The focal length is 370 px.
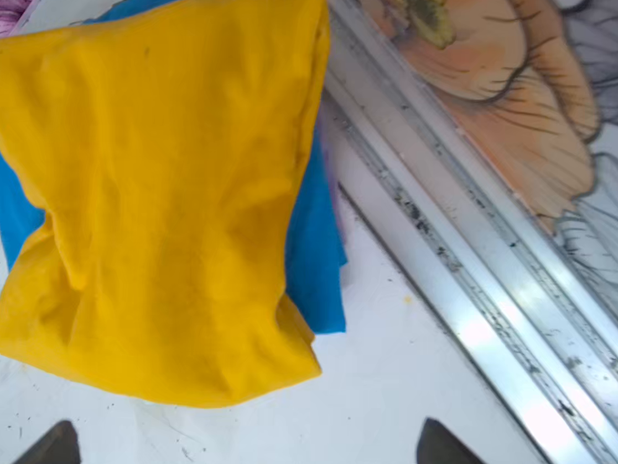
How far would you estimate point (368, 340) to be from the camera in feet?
0.817

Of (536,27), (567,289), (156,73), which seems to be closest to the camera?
(536,27)

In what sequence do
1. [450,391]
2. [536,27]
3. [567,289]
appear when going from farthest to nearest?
[567,289] > [450,391] > [536,27]

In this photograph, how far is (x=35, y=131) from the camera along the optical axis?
19.1cm

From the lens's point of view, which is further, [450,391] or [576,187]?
[450,391]

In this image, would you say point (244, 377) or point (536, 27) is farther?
point (244, 377)

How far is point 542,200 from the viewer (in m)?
0.242

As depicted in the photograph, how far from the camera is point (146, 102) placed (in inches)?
6.99

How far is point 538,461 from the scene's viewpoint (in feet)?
0.774

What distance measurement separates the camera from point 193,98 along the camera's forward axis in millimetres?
178

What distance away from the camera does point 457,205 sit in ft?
0.902

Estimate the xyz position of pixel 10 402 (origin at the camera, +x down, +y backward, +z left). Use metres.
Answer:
(0.150, -0.307, 0.279)

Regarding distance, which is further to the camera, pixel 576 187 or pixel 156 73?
pixel 576 187

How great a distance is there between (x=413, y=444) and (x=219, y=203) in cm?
18.7

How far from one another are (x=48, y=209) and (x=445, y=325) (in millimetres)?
244

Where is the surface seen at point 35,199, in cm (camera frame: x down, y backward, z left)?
(-1.8, -19.4, 16.1)

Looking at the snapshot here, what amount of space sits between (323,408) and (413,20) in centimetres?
23.4

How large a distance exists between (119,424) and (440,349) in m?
0.252

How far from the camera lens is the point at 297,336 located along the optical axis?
194 millimetres

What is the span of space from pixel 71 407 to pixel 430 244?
1.038ft

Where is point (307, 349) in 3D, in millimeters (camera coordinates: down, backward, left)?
(57, -195, 3)

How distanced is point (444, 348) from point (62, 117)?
0.257 meters

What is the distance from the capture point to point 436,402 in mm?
244
